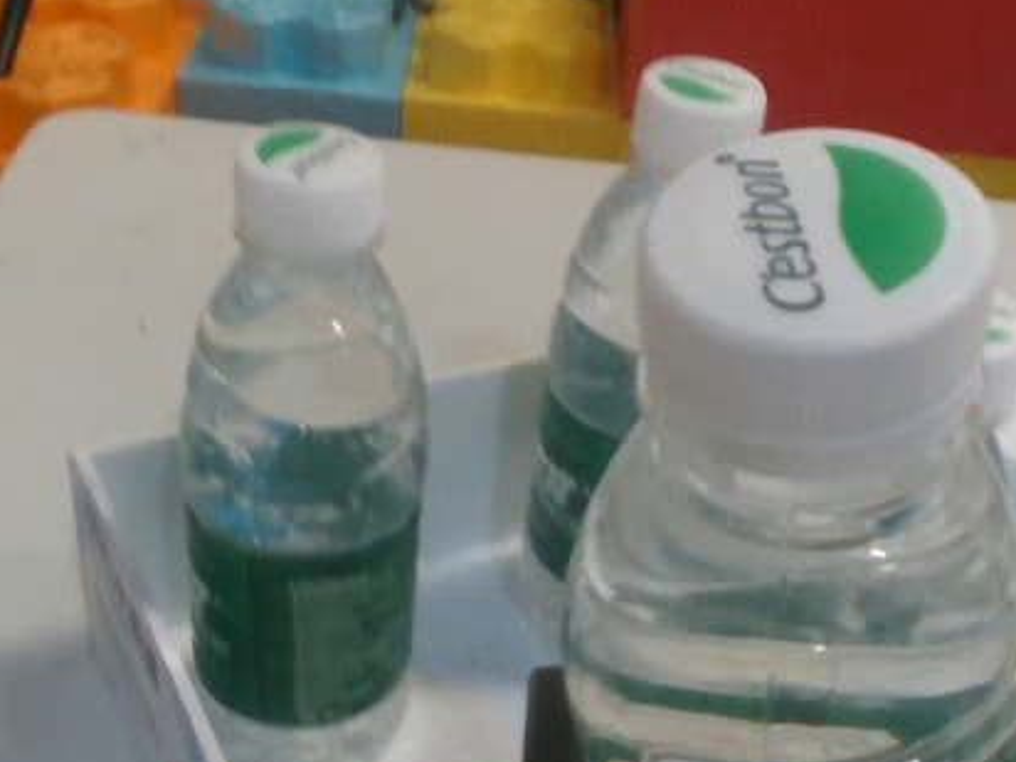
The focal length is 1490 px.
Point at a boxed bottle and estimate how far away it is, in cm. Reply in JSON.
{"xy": [299, 484], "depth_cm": 34.5}
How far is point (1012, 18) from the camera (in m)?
0.978
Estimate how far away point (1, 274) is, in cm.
61.0
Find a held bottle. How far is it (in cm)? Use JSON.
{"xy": [807, 607], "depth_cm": 14.4}
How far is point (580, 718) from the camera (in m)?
0.163
